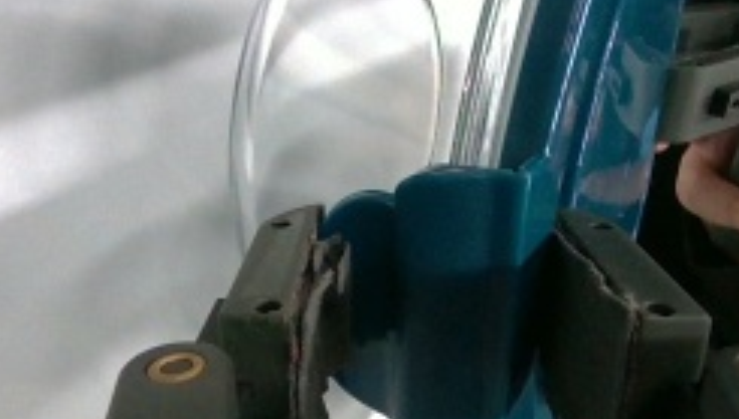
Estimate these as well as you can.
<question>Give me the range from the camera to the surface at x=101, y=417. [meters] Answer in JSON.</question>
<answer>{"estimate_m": 0.146}</answer>
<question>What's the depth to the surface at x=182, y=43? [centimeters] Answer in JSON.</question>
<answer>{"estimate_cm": 20.9}</answer>
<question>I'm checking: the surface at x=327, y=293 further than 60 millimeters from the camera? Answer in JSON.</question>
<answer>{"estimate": true}</answer>
